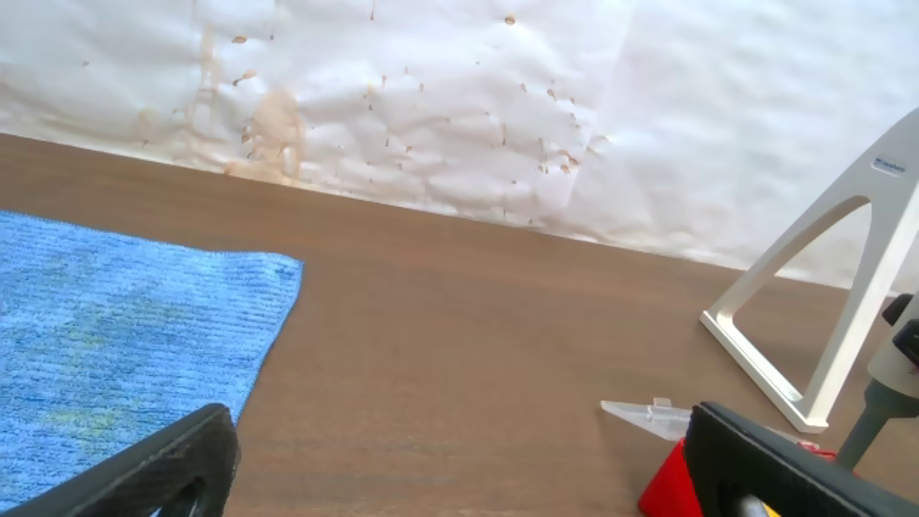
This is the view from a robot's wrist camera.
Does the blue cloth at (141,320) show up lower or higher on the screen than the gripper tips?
Higher
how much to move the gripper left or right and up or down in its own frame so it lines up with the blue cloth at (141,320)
Left: 0.23 meters, then down: 0.11 meters
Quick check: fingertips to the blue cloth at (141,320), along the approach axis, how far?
Approximately 0.19 meters
